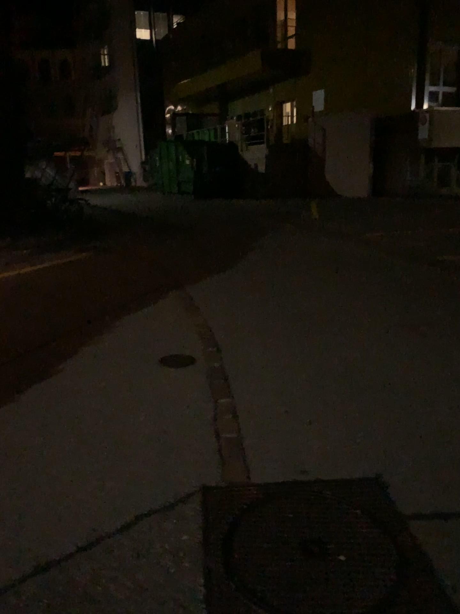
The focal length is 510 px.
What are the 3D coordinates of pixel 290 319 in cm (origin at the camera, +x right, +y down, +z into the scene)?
(56, 17, 469)

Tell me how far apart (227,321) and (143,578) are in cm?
297

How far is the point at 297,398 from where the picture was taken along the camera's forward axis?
3180mm

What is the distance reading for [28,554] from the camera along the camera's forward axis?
1927mm

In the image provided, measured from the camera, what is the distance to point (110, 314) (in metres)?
4.89

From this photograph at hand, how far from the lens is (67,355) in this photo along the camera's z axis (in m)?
3.87

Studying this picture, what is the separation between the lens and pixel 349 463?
250 centimetres

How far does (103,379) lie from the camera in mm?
3455

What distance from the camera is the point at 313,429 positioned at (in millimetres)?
2814

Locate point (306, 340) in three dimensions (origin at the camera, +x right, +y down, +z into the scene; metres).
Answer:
(0.63, 0.33, 4.14)

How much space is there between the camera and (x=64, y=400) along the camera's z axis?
3135 mm

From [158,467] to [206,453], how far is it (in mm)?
268

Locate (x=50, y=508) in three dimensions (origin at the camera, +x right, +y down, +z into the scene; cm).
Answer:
(-76, 88, 217)

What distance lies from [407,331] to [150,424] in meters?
2.47

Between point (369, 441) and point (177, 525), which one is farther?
point (369, 441)

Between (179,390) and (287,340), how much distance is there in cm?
119

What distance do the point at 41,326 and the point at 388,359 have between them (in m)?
2.92

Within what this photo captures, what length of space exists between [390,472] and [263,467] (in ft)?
1.97

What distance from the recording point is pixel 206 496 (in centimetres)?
226
